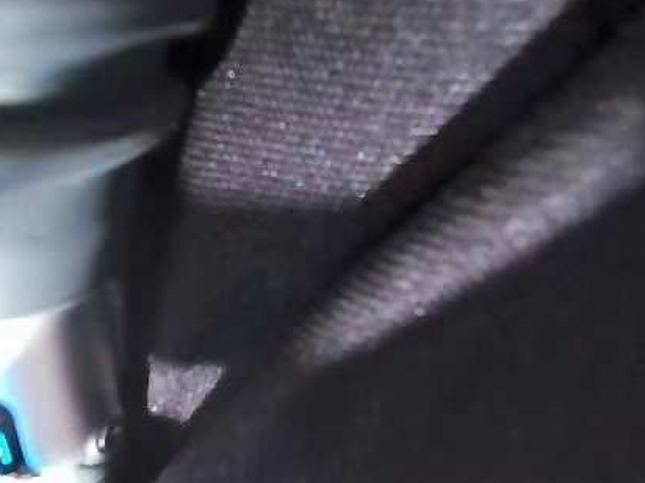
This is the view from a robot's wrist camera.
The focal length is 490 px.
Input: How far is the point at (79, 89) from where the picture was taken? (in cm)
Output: 7.0 cm.
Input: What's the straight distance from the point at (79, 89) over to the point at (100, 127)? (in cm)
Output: 0.6 cm.
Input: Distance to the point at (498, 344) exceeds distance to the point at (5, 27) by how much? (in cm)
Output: 2.8 cm.
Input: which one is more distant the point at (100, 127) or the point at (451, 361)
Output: The point at (451, 361).
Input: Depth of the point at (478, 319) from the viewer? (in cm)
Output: 9.0 cm.
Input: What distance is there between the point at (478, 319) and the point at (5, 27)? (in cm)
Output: 8.5 cm.
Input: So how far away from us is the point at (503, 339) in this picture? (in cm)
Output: 8.8 cm.
